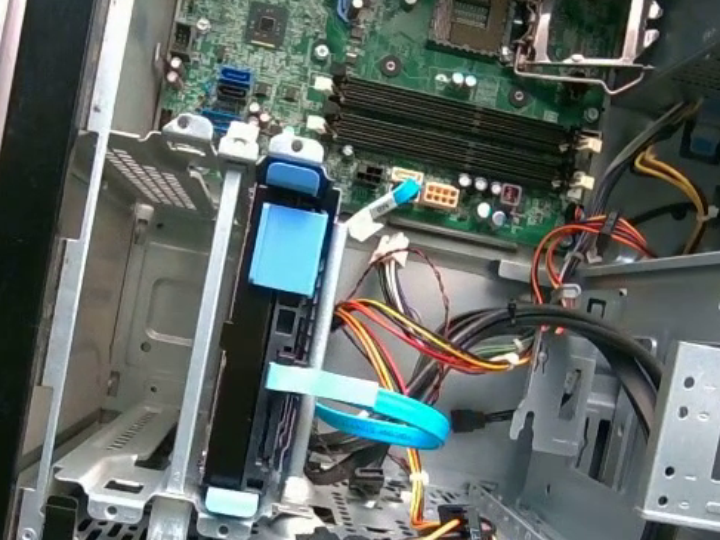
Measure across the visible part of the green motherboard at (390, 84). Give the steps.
Physical span ~ 24.0 cm
Opposite edges: (173, 41), (594, 125)
Apparent span = sqrt((594 - 173)**2 + (125 - 41)**2) = 429 px
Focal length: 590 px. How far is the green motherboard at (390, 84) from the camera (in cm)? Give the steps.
Depth = focal length * physical span / apparent span = 590 * 24.0 / 429 = 33.0 cm
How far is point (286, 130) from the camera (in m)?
0.316
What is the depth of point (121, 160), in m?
0.225
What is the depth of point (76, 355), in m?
0.256
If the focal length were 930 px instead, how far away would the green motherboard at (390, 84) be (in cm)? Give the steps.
Depth = focal length * physical span / apparent span = 930 * 24.0 / 429 = 52.0 cm
